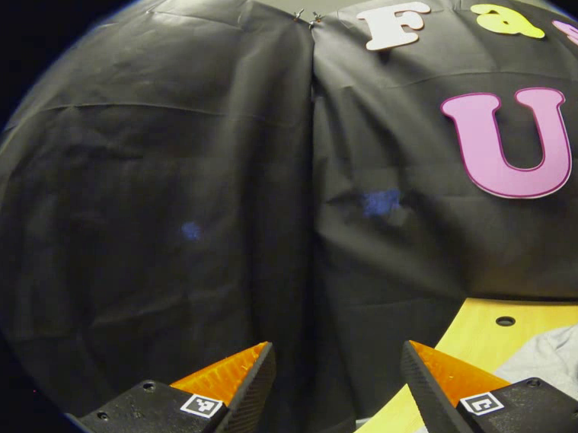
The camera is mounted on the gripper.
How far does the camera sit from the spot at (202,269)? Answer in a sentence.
The spot at (202,269) appears at a camera distance of 395 millimeters.
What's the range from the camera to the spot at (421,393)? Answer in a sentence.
The image puts the spot at (421,393) at a depth of 74 millimeters.
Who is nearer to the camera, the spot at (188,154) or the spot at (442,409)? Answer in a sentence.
Between the spot at (188,154) and the spot at (442,409), the lens is nearest to the spot at (442,409).
